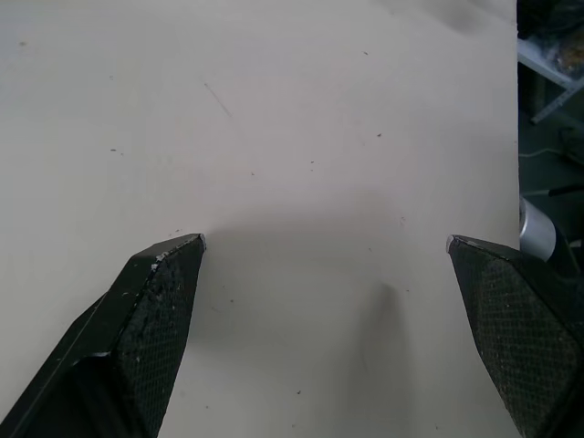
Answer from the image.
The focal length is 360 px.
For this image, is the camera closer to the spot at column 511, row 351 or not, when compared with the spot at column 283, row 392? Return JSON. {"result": true}
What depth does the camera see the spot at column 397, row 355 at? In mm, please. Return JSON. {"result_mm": 104}
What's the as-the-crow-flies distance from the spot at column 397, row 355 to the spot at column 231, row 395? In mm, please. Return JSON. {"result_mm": 49}
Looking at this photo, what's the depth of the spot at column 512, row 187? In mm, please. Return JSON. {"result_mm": 157}
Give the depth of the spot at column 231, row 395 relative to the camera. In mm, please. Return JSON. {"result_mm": 86}
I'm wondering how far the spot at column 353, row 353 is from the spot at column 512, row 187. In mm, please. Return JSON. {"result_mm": 110}
